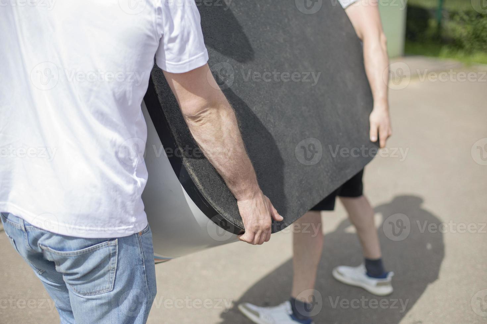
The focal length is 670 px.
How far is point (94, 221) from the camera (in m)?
1.487
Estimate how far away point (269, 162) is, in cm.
181.1
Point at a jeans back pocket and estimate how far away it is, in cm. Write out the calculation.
Pixel: (87, 267)
Edges: (45, 256), (115, 269)
Apparent size = √((115 − 45)² + (269 − 256)²) = 71 px
Actual size ≈ 16.3 cm
Depth = focal length × actual size / apparent size = 670 × 16.3 / 71 = 153.8 cm
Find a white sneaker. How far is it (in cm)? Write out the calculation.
Pixel: (363, 279)
Edges: (333, 270), (393, 289)
Apparent size = √((393 − 333)² + (289 − 270)²) = 63 px
Actual size ≈ 24.9 cm
Depth = focal length × actual size / apparent size = 670 × 24.9 / 63 = 264.8 cm
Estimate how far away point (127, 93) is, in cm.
146.3
